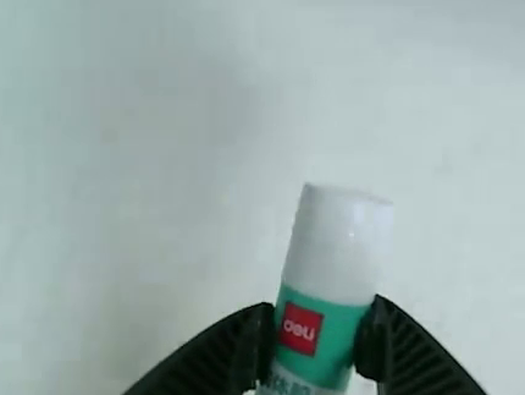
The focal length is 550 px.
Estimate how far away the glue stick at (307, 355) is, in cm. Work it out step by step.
Actual size ≈ 2.0 cm
Endpoints: (275, 348), (352, 367)
Size in the image = √((352 − 275)² + (367 − 348)²) = 79 px
Depth = focal length × actual size ÷ size in the image = 550 × 2.0 ÷ 79 = 13.9 cm
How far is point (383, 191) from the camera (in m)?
0.219
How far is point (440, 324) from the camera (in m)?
0.223
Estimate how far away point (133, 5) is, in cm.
21.7
